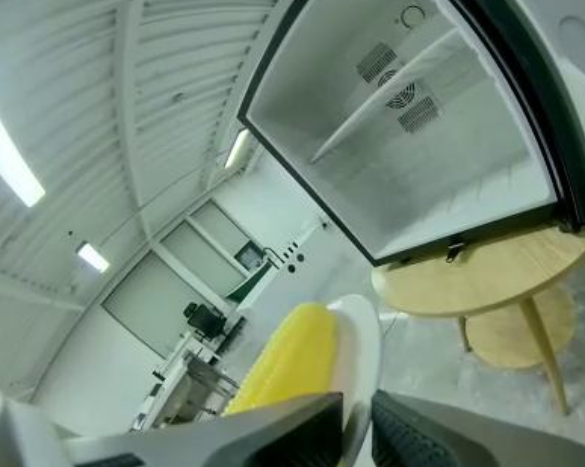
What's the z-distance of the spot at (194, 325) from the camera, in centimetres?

Around 476.4 centimetres.

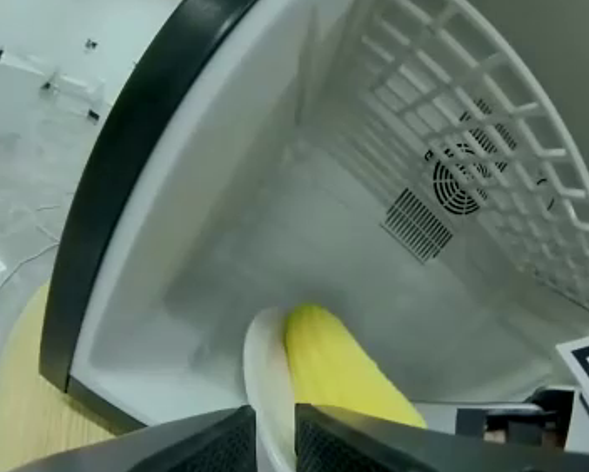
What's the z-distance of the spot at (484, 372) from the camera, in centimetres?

Around 25.7 centimetres.

